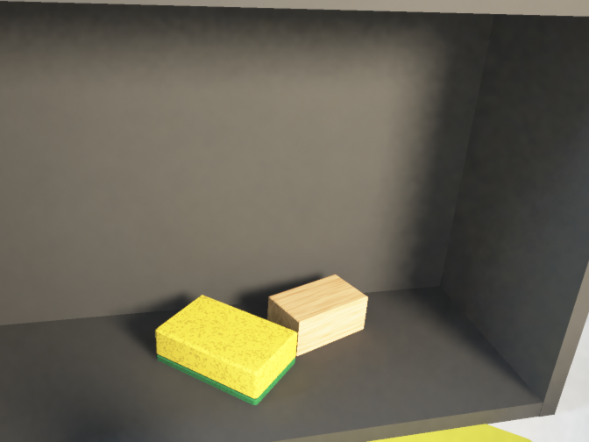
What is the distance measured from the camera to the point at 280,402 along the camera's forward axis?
48.1cm

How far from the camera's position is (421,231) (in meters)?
0.620

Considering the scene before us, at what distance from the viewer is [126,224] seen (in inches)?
20.94

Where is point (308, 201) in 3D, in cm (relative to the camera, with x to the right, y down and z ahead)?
(1.2, -1.8, 57.0)

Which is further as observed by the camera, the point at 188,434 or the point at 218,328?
the point at 218,328

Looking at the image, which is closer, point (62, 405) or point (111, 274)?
point (62, 405)

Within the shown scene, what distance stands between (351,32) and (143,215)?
0.778 feet

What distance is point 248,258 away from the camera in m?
0.580

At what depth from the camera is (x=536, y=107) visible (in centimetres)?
49.0

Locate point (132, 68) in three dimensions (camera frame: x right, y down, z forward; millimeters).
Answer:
(-128, -120, 476)

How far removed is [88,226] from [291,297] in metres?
0.190

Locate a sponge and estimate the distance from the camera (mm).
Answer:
(227, 348), 485 mm

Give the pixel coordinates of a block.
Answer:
[319,311]

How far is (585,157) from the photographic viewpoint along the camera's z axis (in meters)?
0.443

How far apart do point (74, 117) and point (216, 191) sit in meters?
0.134

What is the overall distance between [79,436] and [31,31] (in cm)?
29.9

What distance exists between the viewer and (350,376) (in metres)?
0.515

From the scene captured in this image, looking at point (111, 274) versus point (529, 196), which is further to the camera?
point (111, 274)

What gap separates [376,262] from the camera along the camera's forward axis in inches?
24.51
